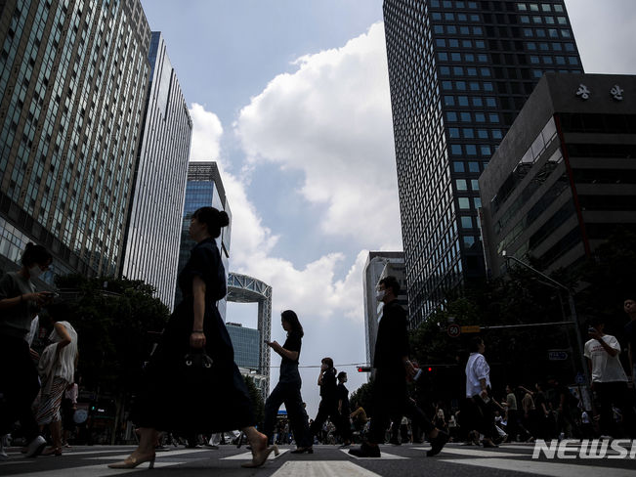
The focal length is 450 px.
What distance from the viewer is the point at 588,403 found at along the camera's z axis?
17177 mm

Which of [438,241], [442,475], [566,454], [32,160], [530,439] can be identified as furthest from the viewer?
[438,241]

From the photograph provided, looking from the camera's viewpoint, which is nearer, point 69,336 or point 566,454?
point 566,454

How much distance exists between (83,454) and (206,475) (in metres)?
4.66

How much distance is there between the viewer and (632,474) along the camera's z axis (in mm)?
2006

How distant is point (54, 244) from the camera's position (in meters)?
40.2

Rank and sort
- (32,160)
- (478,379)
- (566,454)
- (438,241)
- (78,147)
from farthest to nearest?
1. (438,241)
2. (78,147)
3. (32,160)
4. (478,379)
5. (566,454)

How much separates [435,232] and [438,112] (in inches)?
806

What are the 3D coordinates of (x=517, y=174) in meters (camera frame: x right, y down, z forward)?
(21.24, -6.82, 47.85)

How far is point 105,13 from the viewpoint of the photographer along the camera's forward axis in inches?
2161

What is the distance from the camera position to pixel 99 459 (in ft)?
14.6

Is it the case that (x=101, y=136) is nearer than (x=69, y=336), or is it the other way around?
(x=69, y=336)

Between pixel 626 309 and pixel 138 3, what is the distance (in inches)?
3135

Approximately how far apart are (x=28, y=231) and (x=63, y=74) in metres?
17.1

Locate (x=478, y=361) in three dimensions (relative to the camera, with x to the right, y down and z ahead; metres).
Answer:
(2.64, 2.02, 7.41)

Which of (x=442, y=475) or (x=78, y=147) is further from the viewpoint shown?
(x=78, y=147)

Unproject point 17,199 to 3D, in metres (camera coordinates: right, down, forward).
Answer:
(-22.84, -2.93, 34.92)

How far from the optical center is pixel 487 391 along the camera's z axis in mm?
7117

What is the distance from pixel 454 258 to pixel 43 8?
5679 centimetres

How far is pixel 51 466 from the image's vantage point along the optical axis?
10.5 ft

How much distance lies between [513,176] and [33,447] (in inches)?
2017

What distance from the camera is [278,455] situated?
567 cm

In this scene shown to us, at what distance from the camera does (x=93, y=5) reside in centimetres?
5148
